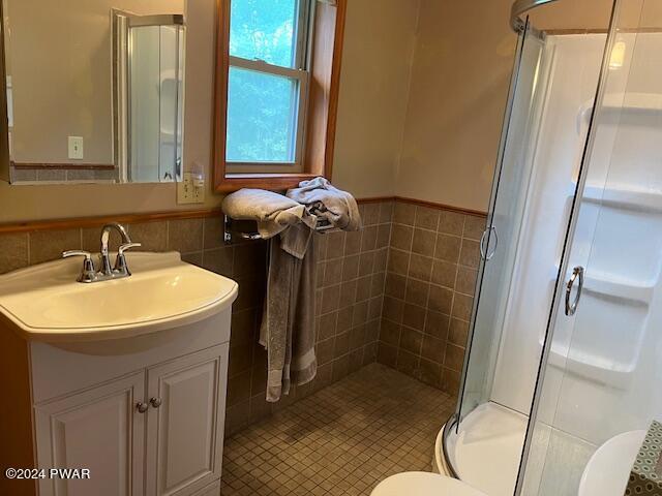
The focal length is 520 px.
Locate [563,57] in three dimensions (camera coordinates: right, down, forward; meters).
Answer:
(1.02, -0.83, 2.28)

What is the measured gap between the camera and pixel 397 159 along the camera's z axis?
2961mm

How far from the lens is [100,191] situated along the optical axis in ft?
5.49

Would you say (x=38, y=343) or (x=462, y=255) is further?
(x=462, y=255)

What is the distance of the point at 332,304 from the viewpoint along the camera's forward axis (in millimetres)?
2766

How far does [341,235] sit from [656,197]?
1.38 metres

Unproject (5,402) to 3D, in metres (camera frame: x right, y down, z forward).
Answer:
(-0.89, 0.42, 1.43)

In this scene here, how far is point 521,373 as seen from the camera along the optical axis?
8.44 ft

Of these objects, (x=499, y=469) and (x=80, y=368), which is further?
(x=499, y=469)

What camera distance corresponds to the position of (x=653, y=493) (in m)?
1.06

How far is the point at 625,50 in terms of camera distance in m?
1.80

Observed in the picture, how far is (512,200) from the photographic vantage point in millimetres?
2385

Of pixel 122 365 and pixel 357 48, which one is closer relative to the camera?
pixel 122 365

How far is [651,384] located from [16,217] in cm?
232

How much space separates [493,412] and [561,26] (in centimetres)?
180

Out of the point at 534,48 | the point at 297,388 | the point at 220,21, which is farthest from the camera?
the point at 297,388

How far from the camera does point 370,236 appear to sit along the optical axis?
114 inches

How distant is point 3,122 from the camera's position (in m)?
1.40

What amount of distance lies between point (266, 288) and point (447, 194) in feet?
3.84

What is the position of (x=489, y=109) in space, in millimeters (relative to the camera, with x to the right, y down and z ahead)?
(798, -699, 2617)

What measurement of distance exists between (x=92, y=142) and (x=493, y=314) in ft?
6.19

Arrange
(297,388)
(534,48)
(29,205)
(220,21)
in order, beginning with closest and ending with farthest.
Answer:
(29,205) < (220,21) < (534,48) < (297,388)

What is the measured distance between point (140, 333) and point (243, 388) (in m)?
1.14
